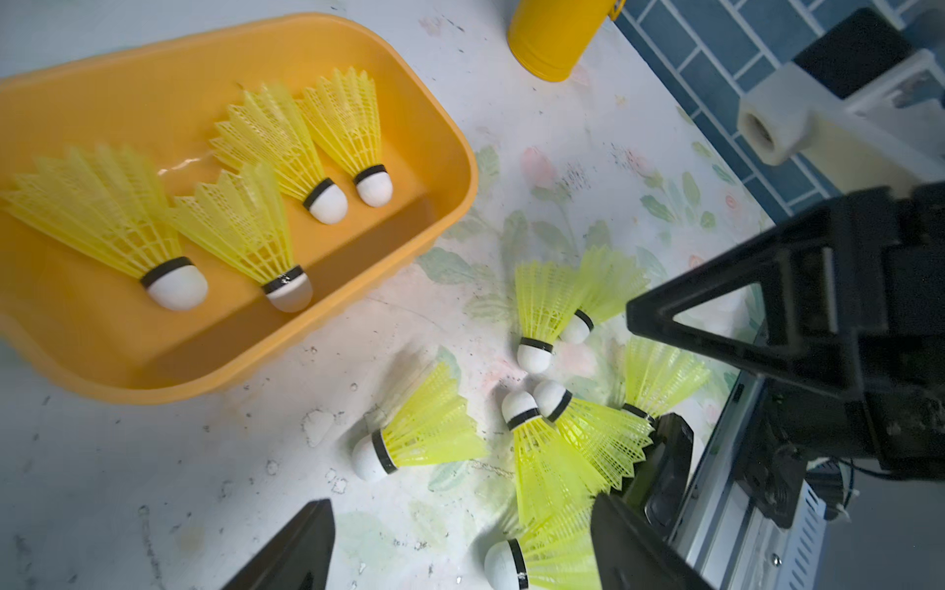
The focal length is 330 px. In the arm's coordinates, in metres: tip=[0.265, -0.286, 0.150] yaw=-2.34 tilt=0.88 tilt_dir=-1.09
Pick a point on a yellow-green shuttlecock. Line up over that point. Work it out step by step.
Yellow-green shuttlecock: at (428, 435)
Going straight down, the gripper lands at: (393, 472)
Error right in the picture ≈ 0.017 m
Error up in the picture ≈ 0.019 m
Picture right, in the arm's axes = (cos(yaw), sin(yaw)) = (cos(-2.34), sin(-2.34)) = (-0.696, -0.718)
Picture up, in the arm's axes = (-sin(yaw), cos(yaw)) = (0.718, -0.696)
Move = error right × picture right + error up × picture up = 0.017 × (-0.696, -0.718) + 0.019 × (0.718, -0.696) = (0.002, -0.025) m
New position = tip + move = (0.265, -0.286) + (0.002, -0.025) = (0.267, -0.311) m
Length of the move = √(0.002² + (-0.025)²) = 0.025 m
Already lined up (within 0.02 m)? 0.025 ≥ 0.02, so no
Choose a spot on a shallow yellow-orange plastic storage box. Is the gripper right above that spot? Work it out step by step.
Shallow yellow-orange plastic storage box: at (123, 351)
Going straight down, the gripper lands at: (393, 472)
Error right in the picture ≈ -0.151 m
Error up in the picture ≈ 0.061 m
Picture right, in the arm's axes = (cos(yaw), sin(yaw)) = (cos(-2.34), sin(-2.34)) = (-0.696, -0.718)
Picture up, in the arm's axes = (-sin(yaw), cos(yaw)) = (0.718, -0.696)
Move = error right × picture right + error up × picture up = -0.151 × (-0.696, -0.718) + 0.061 × (0.718, -0.696) = (0.149, 0.066) m
New position = tip + move = (0.265, -0.286) + (0.149, 0.066) = (0.414, -0.220) m
Length of the move = √(0.149² + 0.066²) = 0.163 m
Lined up (within 0.02 m)? 0.163 ≥ 0.02, so no
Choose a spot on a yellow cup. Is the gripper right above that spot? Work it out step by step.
Yellow cup: at (552, 27)
Going straight down, the gripper lands at: (393, 472)
Error right in the picture ≈ 0.134 m
Error up in the picture ≈ 0.397 m
Picture right, in the arm's axes = (cos(yaw), sin(yaw)) = (cos(-2.34), sin(-2.34)) = (-0.696, -0.718)
Picture up, in the arm's axes = (-sin(yaw), cos(yaw)) = (0.718, -0.696)
Move = error right × picture right + error up × picture up = 0.134 × (-0.696, -0.718) + 0.397 × (0.718, -0.696) = (0.192, -0.373) m
New position = tip + move = (0.265, -0.286) + (0.192, -0.373) = (0.457, -0.659) m
Length of the move = √(0.192² + (-0.373)²) = 0.420 m
Lined up (within 0.02 m)? 0.420 ≥ 0.02, so no
